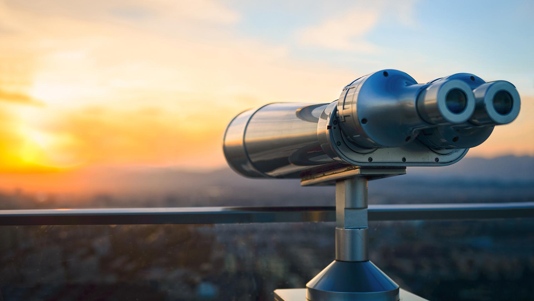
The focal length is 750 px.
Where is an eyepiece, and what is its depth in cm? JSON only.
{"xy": [446, 102], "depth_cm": 104.1}
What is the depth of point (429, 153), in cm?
119.1
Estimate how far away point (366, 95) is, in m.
1.09
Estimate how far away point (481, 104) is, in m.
1.04
